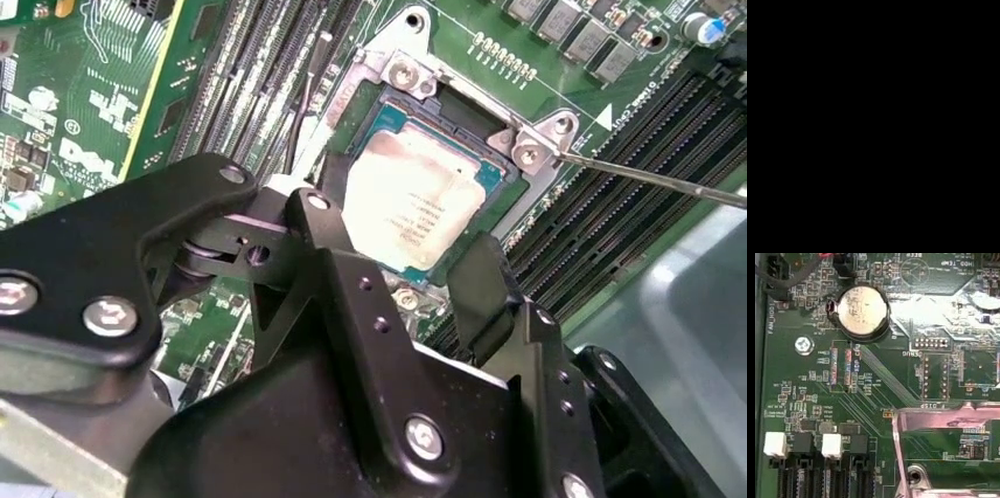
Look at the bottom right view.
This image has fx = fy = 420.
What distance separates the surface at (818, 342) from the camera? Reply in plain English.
From the lens, the surface at (818, 342) is about 18.1 centimeters away.

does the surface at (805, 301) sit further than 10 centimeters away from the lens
Yes.

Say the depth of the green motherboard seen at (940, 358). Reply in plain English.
Along the camera's viewing axis, the green motherboard seen at (940, 358) is 17.3 centimeters out.

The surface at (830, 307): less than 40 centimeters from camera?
Yes.

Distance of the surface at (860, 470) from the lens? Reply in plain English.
In this image, the depth of the surface at (860, 470) is roughly 16.5 centimeters.

